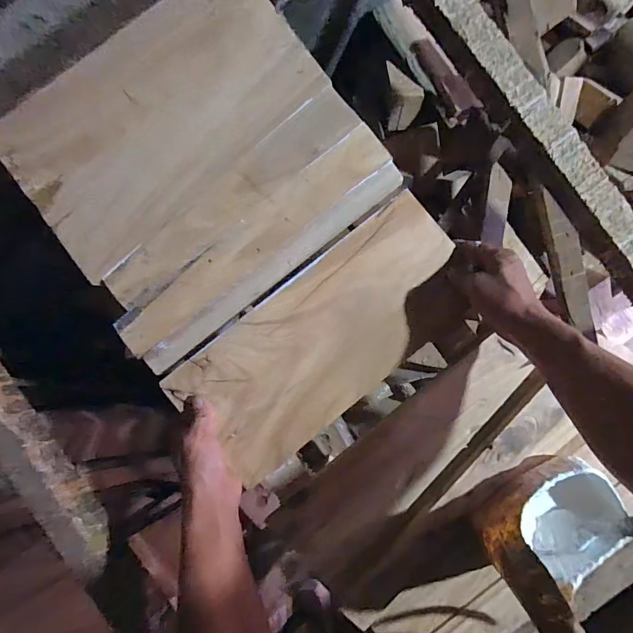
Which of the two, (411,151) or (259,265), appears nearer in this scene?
(259,265)

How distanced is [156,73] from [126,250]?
0.226 metres

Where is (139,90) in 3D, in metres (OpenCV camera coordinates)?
(-0.223, -0.285, 0.546)

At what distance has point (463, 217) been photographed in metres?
0.906

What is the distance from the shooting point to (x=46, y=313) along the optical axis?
908mm

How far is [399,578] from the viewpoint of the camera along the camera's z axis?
18.98 inches

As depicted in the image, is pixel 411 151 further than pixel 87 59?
Yes

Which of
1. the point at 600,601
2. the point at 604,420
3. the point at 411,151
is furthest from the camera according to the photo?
the point at 411,151

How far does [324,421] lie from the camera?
506 millimetres

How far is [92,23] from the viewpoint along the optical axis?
0.523 m

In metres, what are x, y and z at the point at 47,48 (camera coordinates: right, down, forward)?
(-0.318, -0.316, 0.518)

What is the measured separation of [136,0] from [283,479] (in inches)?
24.22

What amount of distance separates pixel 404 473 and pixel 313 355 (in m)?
0.194

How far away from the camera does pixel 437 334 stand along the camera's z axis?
0.541 m

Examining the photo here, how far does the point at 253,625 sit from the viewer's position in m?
0.361

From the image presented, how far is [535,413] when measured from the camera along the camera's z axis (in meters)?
0.482

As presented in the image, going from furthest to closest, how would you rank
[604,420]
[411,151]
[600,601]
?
1. [411,151]
2. [600,601]
3. [604,420]

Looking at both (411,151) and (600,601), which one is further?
(411,151)

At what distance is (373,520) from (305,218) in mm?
393

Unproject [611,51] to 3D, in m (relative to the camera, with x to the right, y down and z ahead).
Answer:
(0.770, -0.688, 1.078)

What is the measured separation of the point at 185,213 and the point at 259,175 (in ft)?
0.344

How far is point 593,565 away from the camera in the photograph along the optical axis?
0.423 meters

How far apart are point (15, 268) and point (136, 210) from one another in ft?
1.627
